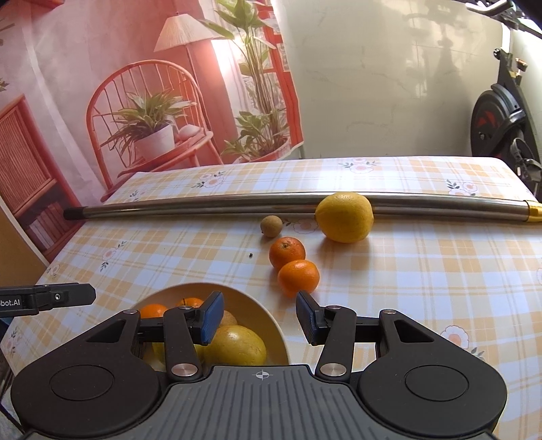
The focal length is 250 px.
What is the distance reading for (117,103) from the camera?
602mm

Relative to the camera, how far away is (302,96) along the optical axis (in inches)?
45.91

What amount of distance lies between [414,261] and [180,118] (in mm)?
812

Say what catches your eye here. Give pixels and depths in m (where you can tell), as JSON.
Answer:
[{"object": "cream bowl", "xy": [261, 314], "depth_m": 0.209}, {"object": "long steel pole", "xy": [237, 202], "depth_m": 0.351}, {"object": "lemon", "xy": [344, 216], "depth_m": 0.247}, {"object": "longan", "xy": [271, 226], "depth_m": 0.302}, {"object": "exercise bike", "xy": [498, 118]}, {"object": "printed backdrop", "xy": [135, 101], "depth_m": 0.640}]

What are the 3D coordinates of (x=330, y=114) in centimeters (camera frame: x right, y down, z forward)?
(38.2, -65.4, 120.0)

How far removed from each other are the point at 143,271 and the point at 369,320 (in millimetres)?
314

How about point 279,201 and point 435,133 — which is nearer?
point 279,201

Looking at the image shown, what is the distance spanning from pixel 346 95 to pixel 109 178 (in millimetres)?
1153

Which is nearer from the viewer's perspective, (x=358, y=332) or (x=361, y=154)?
(x=358, y=332)

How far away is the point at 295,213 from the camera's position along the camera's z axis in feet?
1.104

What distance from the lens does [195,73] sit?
28.64 inches

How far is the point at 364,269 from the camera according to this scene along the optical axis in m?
0.243

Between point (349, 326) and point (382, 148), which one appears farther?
point (382, 148)

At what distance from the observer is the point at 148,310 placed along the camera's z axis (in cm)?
22.1

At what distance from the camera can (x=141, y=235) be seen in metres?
0.395

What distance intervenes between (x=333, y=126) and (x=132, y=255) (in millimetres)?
1238

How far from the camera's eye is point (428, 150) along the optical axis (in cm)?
114.3

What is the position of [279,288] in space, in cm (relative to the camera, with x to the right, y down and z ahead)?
(2.1, 5.3, 25.5)
